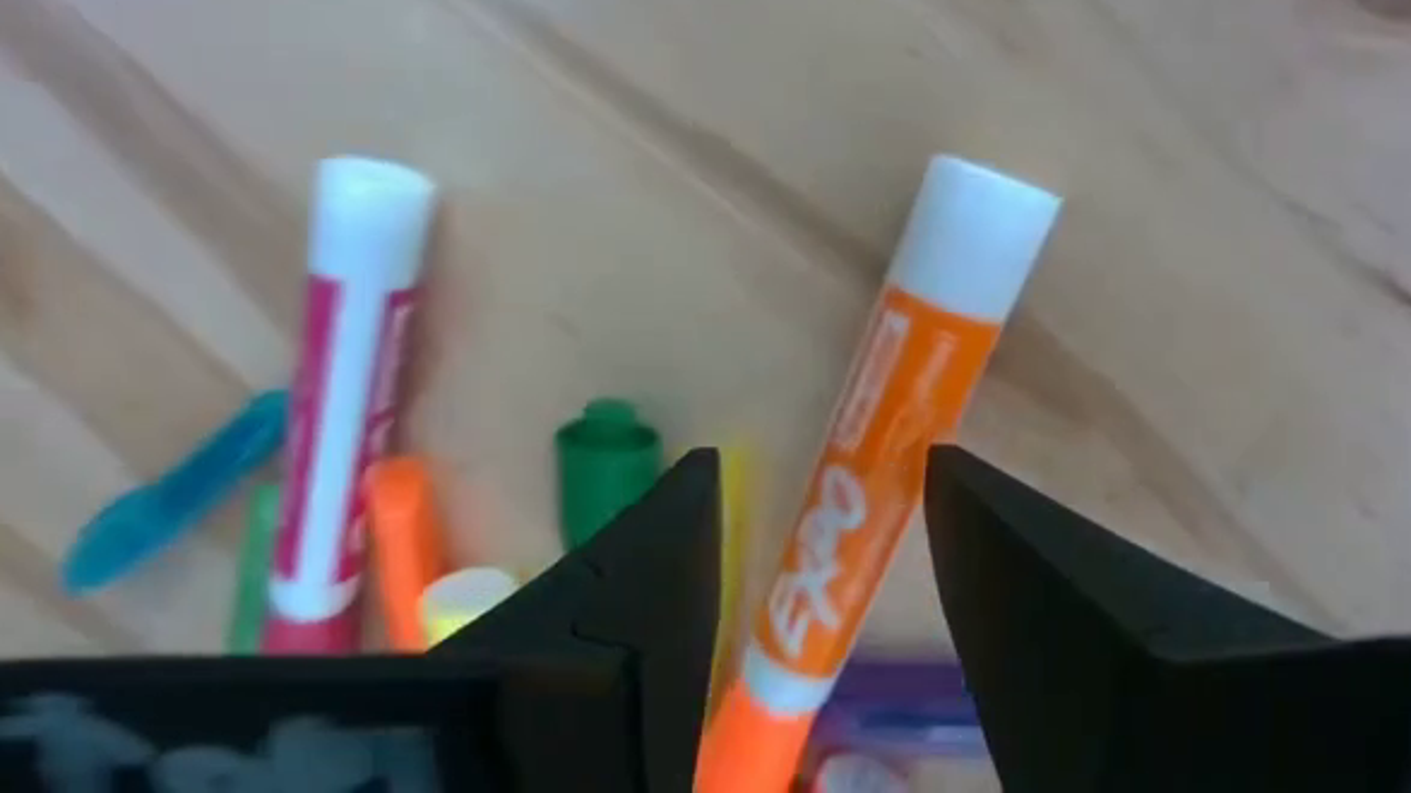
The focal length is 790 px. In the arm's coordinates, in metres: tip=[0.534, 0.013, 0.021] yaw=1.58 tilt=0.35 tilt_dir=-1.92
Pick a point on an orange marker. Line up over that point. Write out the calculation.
Orange marker: at (861, 501)
Going straight down, the gripper lands at: (852, 471)
Offset right in the image ~ 0.001 m
Offset up in the image ~ -0.005 m
Image right, in the arm's axes = (cos(yaw), sin(yaw)) = (cos(1.58), sin(1.58)) = (-0.009, 1.000)
Image up, in the arm's axes = (-sin(yaw), cos(yaw)) = (-1.000, -0.009)
Move = offset right * image right + offset up * image up = 0.001 * (-0.009, 1.000) + (-0.005) * (-1.000, -0.009) = (0.005, 0.001) m
Goal = tip + move = (0.534, 0.013) + (0.005, 0.001) = (0.539, 0.014) m
Distance to move = sqrt(0.005**2 + 0.001**2) = 0.005 m
Lined up before the move (within 0.02 m)? 0.005 < 0.02, so yes
